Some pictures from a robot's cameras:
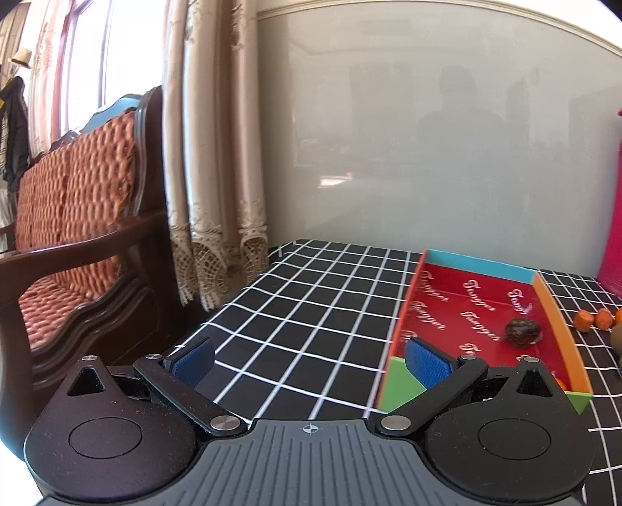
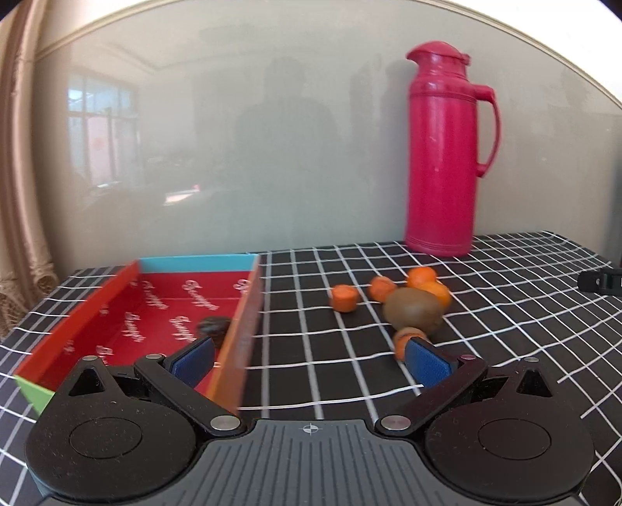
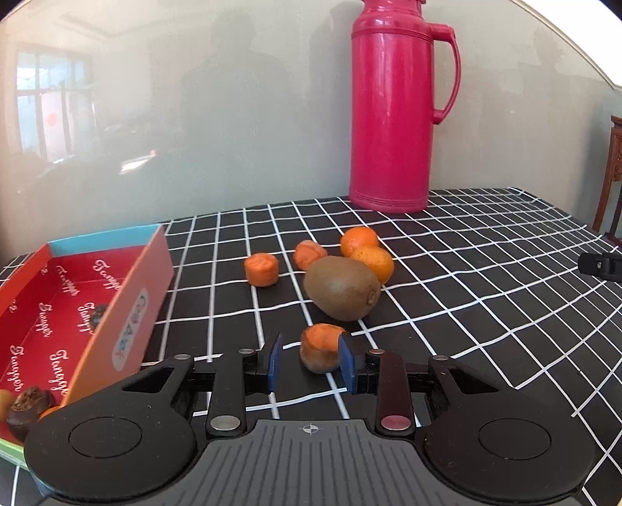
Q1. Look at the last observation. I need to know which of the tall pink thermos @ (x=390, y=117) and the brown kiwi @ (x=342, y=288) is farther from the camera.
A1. tall pink thermos

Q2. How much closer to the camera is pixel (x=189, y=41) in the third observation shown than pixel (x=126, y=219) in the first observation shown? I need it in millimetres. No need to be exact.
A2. 234

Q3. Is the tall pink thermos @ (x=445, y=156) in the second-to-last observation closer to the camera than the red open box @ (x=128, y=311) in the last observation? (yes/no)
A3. No

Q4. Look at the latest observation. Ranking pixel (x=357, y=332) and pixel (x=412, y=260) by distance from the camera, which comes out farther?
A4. pixel (x=412, y=260)

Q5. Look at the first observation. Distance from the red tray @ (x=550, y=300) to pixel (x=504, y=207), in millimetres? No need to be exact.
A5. 298

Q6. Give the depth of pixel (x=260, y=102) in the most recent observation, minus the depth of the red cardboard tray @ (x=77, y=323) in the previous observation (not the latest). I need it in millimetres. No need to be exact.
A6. 197

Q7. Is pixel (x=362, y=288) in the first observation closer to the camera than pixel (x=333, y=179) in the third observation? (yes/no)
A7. Yes

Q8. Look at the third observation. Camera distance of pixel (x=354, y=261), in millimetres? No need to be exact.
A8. 214

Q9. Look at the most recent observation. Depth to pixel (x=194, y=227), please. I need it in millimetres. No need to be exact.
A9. 388

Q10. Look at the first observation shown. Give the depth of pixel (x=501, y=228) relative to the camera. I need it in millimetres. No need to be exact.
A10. 484

